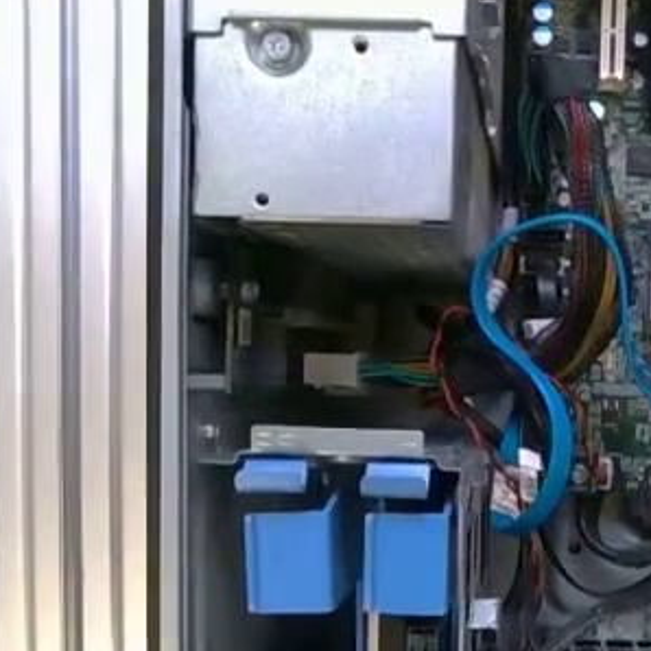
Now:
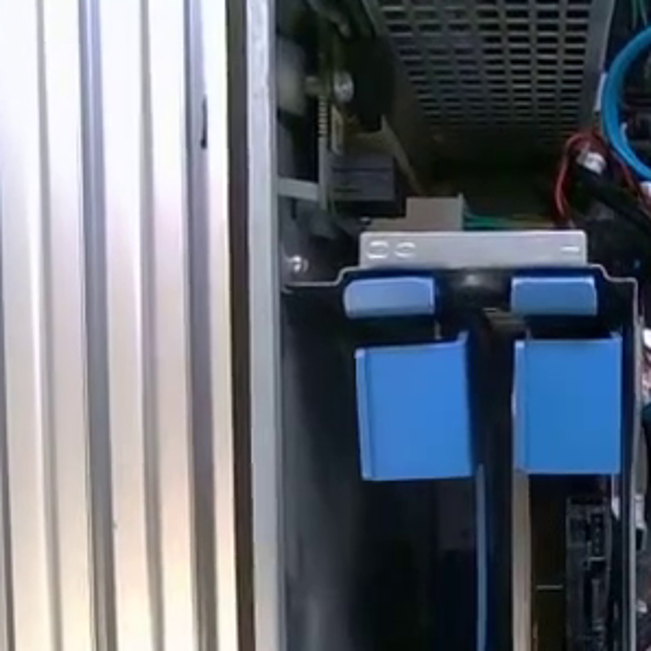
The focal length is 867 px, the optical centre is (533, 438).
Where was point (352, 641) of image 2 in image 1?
out of view
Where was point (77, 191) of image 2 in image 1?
[55, 283]
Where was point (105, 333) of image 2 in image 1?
[78, 407]
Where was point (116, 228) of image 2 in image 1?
[89, 316]
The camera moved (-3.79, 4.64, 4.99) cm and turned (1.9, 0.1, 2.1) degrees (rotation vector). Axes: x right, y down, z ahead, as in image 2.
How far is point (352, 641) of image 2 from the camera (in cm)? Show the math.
Match in image 1: out of view, so can't triangulate
Estimated depth ≈ 23.1 cm
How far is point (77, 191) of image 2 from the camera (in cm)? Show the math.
Match in image 1: (55, 283)
Lens distortion: small
With the camera's turn undone = (55, 283) rotated by (-1.9, -0.1, -2.1) degrees = (51, 330)
Shift in y = 330 - 191 = 139 px
Pixels from centre = 330 - 438 = -108 px
Depth = (focal length * move down - pixels from centre * move ahead) / shift = (867 * 4.64 - (-108) * 4.99) / 139 = (4022.88 - (-538.92)) / 139 = 4561.8 / 139 = 32.8 cm
